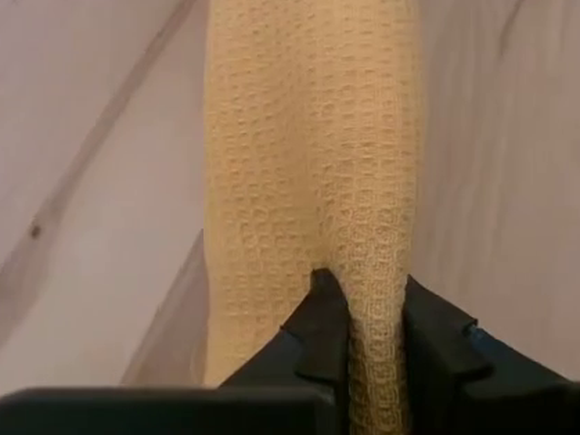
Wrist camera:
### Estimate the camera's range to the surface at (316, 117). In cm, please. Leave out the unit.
10.0

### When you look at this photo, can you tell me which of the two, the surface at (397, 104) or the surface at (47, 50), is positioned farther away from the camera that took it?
surface at (47, 50)

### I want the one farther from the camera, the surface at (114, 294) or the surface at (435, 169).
surface at (435, 169)

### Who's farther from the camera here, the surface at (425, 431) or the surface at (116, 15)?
surface at (116, 15)

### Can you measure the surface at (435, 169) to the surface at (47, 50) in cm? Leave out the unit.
14.7

